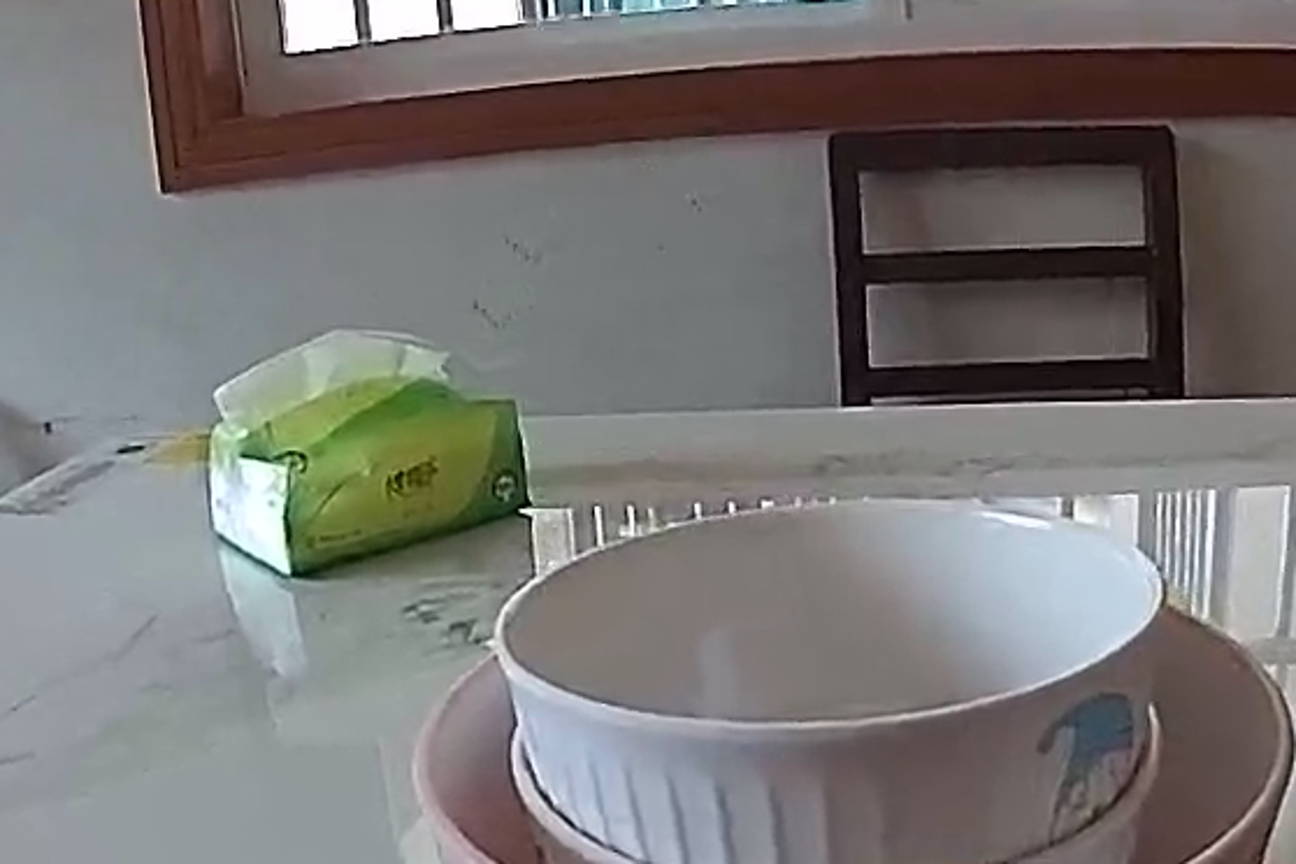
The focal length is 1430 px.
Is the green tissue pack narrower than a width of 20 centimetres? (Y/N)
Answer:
Y
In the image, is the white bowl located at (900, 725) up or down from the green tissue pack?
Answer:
down
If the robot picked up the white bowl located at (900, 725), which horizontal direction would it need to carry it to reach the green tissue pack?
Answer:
left
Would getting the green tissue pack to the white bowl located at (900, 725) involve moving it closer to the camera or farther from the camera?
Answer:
closer
